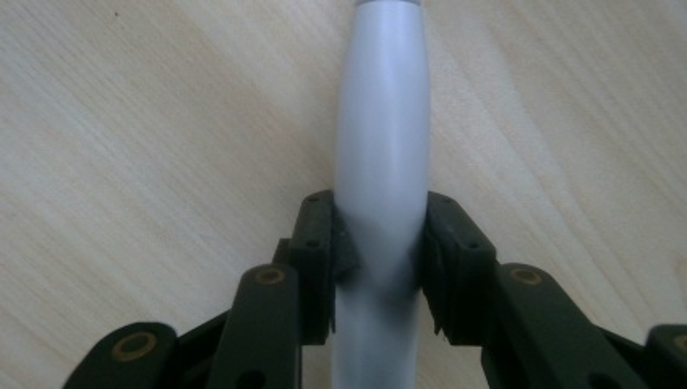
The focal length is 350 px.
What's the length of the vector from the point at [535, 206] to the point at [208, 221]? (in meters) Number only.
0.112

How far away from the viewer does the point at [456, 183] sit? (in meters) Number only.
0.119

Find the depth of the point at [114, 346]. (in meters) Number only.
0.056

What is the true 3D distance from the point at [475, 64] to the point at [114, 346]? (in meters) Number only.
0.115

What's the range from the camera to the point at [535, 206]? (in meters) Number only.
0.120

